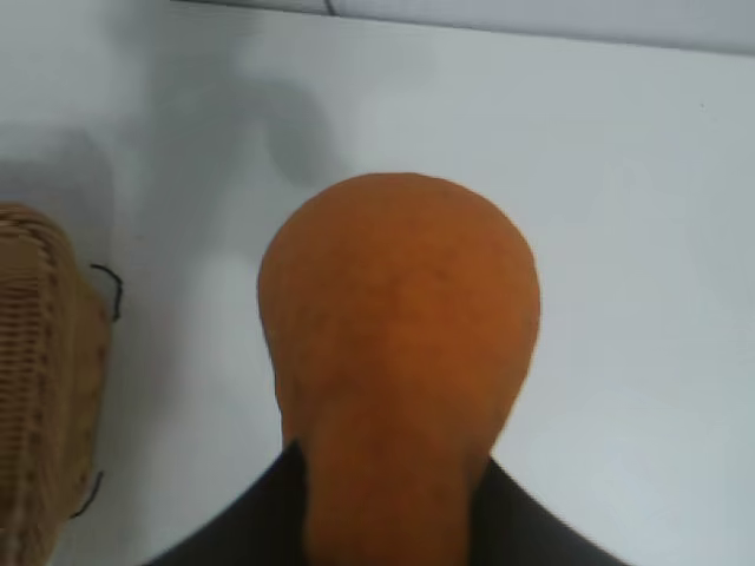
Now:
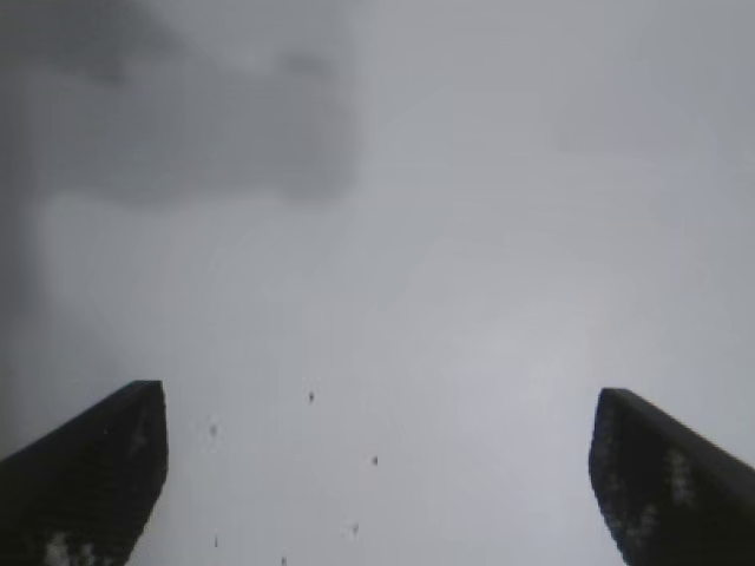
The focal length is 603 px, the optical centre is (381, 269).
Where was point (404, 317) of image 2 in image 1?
[594, 395]
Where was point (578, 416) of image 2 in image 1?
out of view
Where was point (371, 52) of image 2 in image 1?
[599, 179]
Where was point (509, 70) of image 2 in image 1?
[713, 209]
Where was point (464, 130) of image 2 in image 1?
[669, 249]
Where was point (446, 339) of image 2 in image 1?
[630, 422]
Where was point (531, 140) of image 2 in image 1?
[726, 268]
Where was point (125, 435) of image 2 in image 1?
on the gripper
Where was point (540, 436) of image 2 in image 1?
out of view
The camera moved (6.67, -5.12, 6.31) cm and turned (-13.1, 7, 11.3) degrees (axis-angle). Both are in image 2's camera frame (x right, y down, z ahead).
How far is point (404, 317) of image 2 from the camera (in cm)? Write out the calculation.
In image 1: (594, 395)
Lens distortion: small
With the camera's turn undone = (594, 395) rotated by (13.1, -7, -11.3) degrees = (518, 219)
Disparity in x = 518 − 404 = 114 px
Pixels from centre = 518 − 381 = 137 px
Depth = (focal length × move right − pixels from centre × move ahead) ÷ disparity = (603 × 6.67 − 137 × 6.31) ÷ 114 = (4022.01 − 864.47) ÷ 114 = 3157.54 ÷ 114 = 27.7 cm
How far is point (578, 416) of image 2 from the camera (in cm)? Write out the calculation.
In image 1: out of view, so can't triangulate
Depth by eye ≈ 28.7 cm
